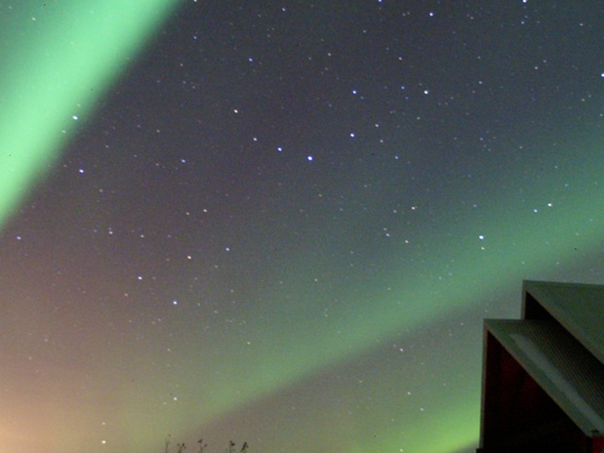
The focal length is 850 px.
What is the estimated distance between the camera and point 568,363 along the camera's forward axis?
19629 mm

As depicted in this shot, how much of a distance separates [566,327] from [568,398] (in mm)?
2626

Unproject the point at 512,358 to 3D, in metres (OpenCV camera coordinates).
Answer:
(5.57, 3.50, 22.15)

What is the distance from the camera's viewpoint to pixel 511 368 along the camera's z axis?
73.3 feet

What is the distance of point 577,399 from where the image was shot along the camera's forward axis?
17404 mm

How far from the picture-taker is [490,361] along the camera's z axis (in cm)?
2251

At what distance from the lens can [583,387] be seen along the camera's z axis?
18283mm

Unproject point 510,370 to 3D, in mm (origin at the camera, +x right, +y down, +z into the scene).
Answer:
(5589, 3855, 22428)

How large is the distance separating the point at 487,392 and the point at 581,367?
13.1 feet

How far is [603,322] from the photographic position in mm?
20030

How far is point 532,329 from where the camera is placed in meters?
21.6

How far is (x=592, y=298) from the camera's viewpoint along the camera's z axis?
2169 cm

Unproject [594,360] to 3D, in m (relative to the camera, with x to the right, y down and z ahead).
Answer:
(7.02, 3.22, 20.02)

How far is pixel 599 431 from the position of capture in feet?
52.9
